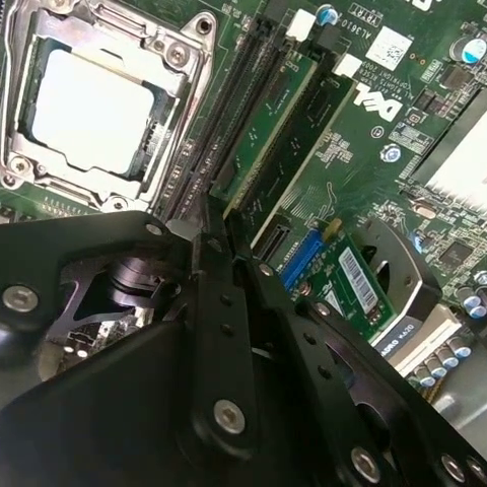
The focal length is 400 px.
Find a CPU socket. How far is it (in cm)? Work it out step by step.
Position in the image: (108, 83)
Endpoints: (10, 96), (192, 115)
Size in pixels = sqrt((192 - 10)^2 + (115 - 96)^2) = 183 px
Real size ≈ 7.5 cm
Distance from the camera = focal length * real size / size in pixels = 400 * 7.5 / 183 = 16.4 cm
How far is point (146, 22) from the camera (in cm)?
14.6
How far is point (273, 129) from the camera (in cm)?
15.1
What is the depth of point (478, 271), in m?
0.198
